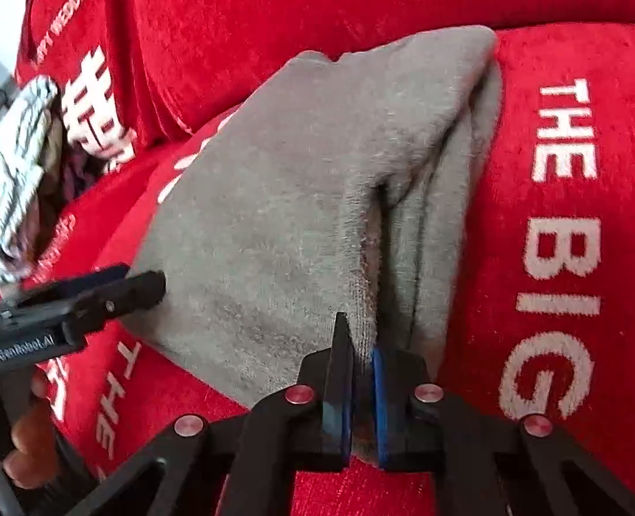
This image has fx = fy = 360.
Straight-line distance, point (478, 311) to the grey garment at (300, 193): 3.9 in.
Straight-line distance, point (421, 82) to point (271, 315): 5.9 in.
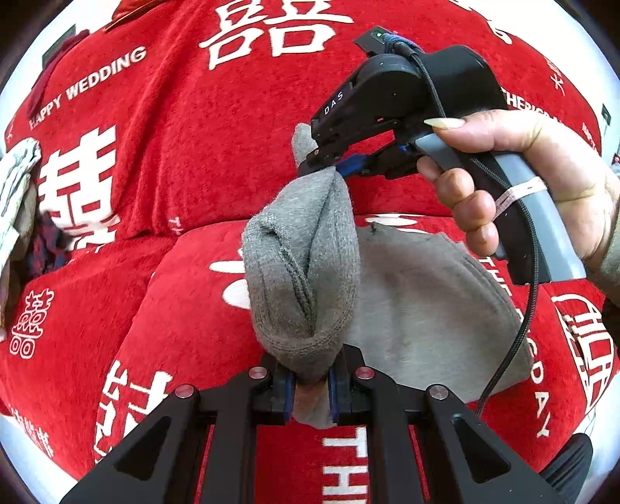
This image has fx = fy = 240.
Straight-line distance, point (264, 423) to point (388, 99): 6.2 in.
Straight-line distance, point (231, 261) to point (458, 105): 13.5 in.
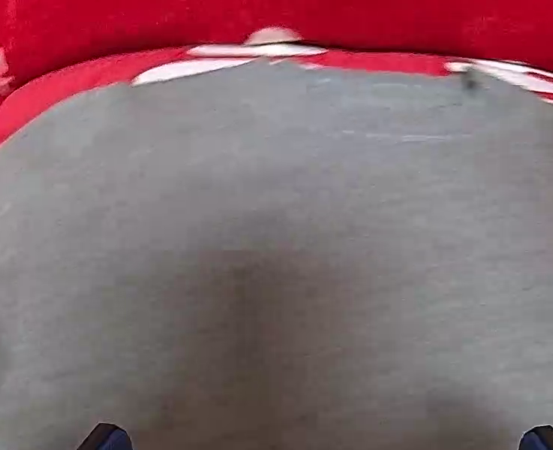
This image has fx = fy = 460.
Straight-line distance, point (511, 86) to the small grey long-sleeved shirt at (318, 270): 7.9 in.
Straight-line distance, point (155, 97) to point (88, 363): 6.7 in.
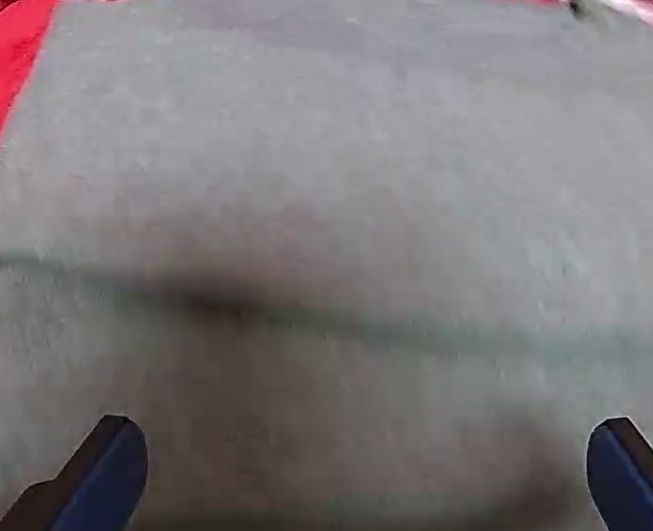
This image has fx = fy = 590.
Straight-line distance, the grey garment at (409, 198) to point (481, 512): 4.0 in.
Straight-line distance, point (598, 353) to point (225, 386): 4.1 in.
